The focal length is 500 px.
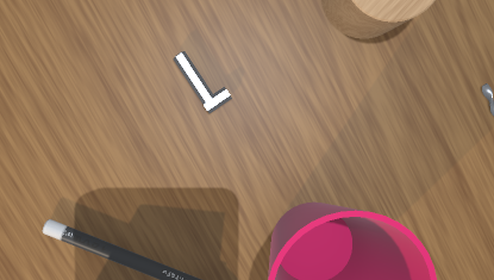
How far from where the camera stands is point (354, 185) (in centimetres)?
34.3

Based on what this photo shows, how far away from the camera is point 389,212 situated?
0.34 metres

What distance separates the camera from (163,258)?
33.8cm

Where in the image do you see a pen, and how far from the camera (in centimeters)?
(132,260), 32.6 centimeters

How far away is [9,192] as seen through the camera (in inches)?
13.00

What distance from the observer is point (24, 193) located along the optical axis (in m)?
0.33

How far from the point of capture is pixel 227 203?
13.33 inches

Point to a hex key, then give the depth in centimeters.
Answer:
(200, 83), 32.7 centimeters

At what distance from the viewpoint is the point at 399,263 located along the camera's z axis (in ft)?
0.90
